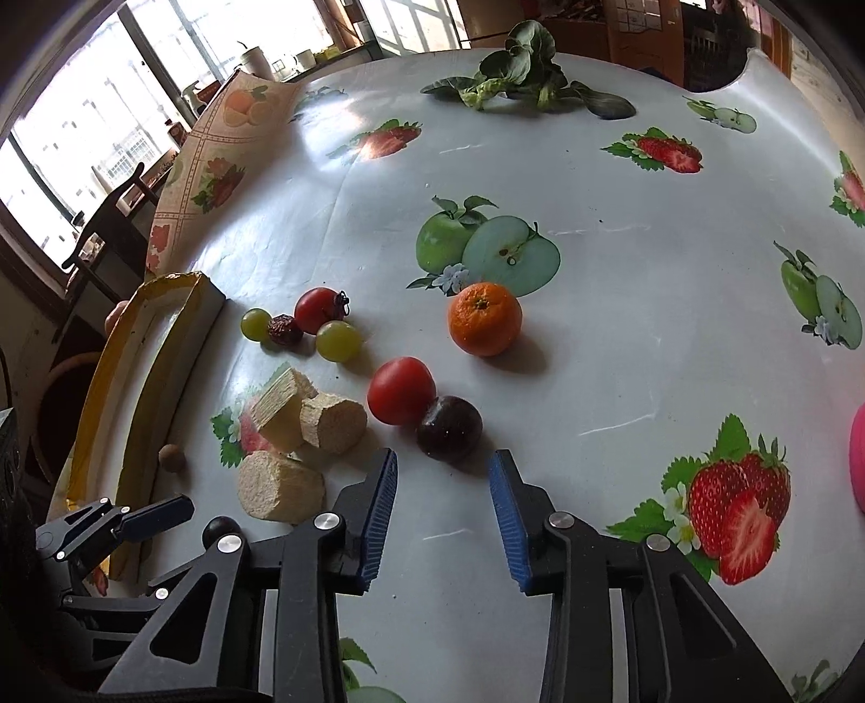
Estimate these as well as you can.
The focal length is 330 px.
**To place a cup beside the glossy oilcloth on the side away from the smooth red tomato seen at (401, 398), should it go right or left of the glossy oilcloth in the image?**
right

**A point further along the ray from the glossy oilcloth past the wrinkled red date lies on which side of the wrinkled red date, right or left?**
left

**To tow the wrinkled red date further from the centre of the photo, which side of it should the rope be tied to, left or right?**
left

